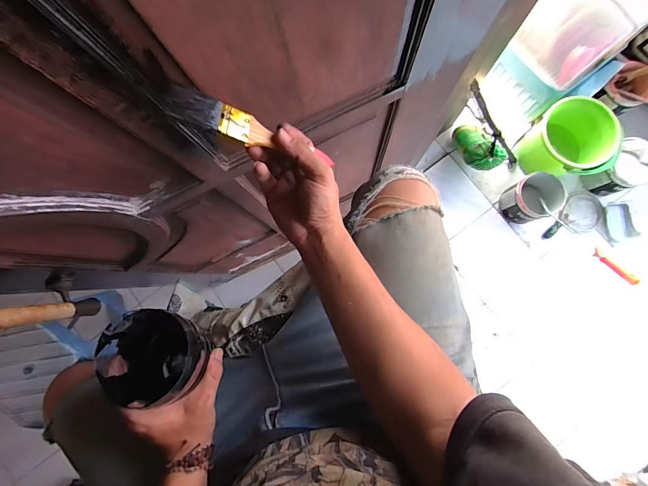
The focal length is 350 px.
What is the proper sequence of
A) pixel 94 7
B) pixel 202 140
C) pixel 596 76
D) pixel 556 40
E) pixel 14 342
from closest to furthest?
pixel 94 7 < pixel 202 140 < pixel 14 342 < pixel 556 40 < pixel 596 76

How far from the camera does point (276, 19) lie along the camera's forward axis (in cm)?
27.8

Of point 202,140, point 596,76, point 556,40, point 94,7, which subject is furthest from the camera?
point 596,76

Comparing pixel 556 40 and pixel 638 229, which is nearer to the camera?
pixel 556 40

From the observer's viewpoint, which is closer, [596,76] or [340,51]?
[340,51]

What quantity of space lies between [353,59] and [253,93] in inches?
4.65

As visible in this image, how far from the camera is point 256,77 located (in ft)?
1.10

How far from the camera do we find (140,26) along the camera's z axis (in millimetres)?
242

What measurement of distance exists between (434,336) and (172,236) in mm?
517

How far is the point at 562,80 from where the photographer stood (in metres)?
1.38

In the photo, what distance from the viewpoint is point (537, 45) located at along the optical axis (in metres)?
1.39

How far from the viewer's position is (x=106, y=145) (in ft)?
1.10

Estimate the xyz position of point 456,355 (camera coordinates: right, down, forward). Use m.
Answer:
(0.149, 0.127, 0.390)

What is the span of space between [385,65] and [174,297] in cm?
51.3

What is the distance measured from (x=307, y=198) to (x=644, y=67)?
190.9 cm

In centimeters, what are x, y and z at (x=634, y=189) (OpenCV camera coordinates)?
(133.7, -22.9, 149.3)

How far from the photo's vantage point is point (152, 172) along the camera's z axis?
421 millimetres

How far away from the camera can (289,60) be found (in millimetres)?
332

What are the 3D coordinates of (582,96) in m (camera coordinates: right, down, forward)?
(1.081, -0.612, 1.454)

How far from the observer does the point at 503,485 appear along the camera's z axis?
0.625 ft

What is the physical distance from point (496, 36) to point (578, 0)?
19.40 inches

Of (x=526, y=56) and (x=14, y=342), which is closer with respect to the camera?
(x=14, y=342)

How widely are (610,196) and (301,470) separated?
183.3 centimetres
